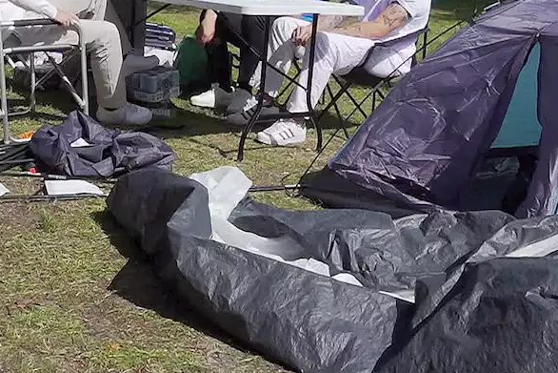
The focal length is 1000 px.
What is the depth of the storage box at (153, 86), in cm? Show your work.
Opposite edges: (126, 86), (179, 86)
Physical span ≈ 28.8 cm
Span in pixels = 179 - 126 = 53 px
Depth = focal length * physical span / span in pixels = 1000 * 28.8 / 53 = 543.4 cm
